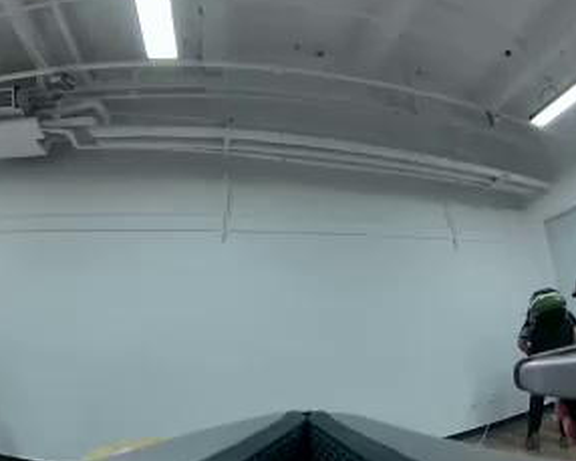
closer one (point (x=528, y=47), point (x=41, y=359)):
point (x=41, y=359)
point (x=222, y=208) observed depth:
2.83 metres
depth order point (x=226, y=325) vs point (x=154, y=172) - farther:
point (x=154, y=172)
